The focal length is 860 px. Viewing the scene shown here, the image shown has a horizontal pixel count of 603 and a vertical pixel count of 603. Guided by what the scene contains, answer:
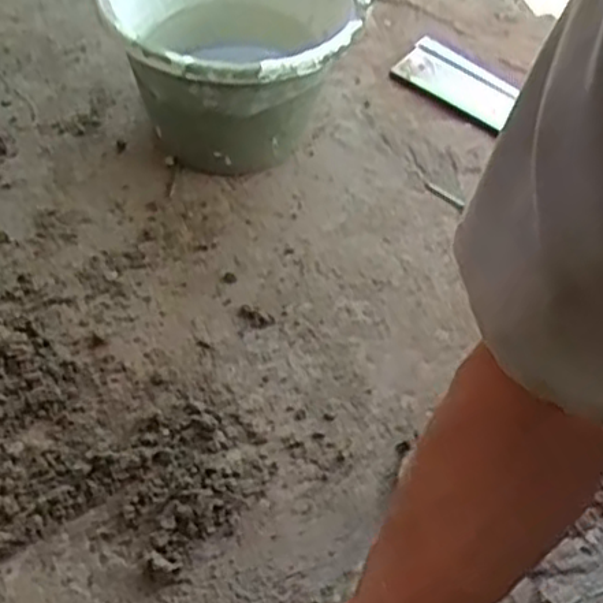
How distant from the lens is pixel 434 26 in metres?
1.01

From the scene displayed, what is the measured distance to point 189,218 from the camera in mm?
818

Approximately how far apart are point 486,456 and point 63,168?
1.938 ft

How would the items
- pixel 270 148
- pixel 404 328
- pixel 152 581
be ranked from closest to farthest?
1. pixel 152 581
2. pixel 404 328
3. pixel 270 148

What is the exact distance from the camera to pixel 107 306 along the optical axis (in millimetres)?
756

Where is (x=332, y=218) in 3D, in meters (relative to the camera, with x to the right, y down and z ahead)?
(0.030, -0.080, 0.835)

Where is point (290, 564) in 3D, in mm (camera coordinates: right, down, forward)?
(-8, 194, 631)

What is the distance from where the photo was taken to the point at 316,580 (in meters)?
0.62

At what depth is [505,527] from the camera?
1.331 feet

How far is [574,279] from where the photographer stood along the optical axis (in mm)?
328

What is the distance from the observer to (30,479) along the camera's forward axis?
65.4cm

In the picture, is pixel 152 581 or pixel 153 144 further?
pixel 153 144

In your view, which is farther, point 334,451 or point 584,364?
point 334,451

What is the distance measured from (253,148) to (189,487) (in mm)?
342

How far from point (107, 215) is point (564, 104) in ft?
1.96

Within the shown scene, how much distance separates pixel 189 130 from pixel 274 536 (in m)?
0.38

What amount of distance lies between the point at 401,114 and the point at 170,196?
0.27 meters

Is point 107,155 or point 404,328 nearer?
point 404,328

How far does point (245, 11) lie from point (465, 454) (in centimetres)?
59.5

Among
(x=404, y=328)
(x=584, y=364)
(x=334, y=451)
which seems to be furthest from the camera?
(x=404, y=328)

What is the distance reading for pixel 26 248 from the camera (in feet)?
2.58

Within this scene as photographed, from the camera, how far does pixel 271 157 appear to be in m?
0.86

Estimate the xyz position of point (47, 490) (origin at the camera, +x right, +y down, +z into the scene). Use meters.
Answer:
(-0.193, 0.143, 0.648)
